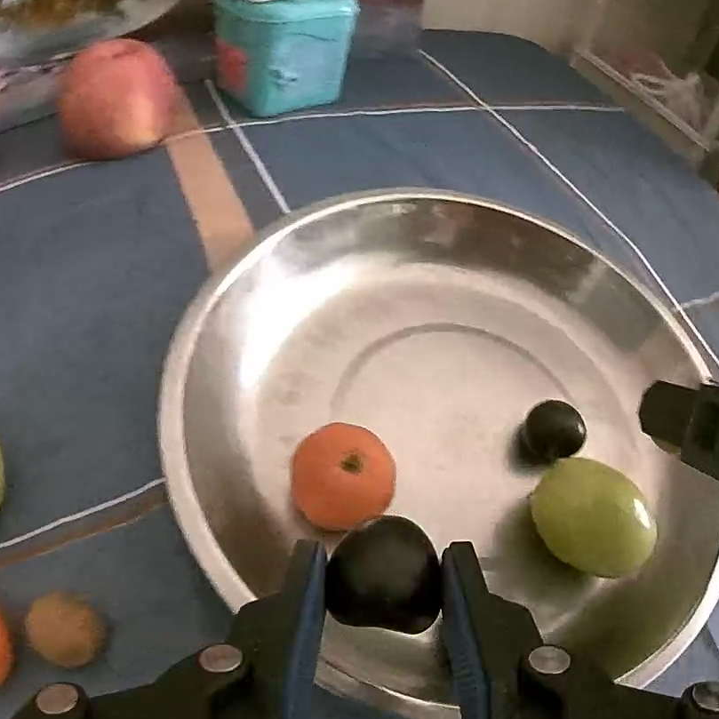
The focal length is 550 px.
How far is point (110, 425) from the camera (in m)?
0.192
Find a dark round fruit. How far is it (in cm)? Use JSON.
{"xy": [385, 570], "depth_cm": 10.7}
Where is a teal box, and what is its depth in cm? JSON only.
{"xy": [281, 56], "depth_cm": 27.8}
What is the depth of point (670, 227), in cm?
33.1
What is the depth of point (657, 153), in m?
0.397
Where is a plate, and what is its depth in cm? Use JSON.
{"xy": [419, 317], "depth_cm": 24.4}
